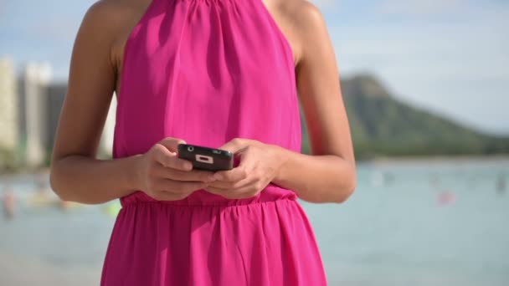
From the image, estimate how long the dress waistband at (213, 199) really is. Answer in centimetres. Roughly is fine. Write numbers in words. Twenty-eight centimetres.
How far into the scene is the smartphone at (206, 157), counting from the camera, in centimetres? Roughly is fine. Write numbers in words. One hundred forty-one centimetres.
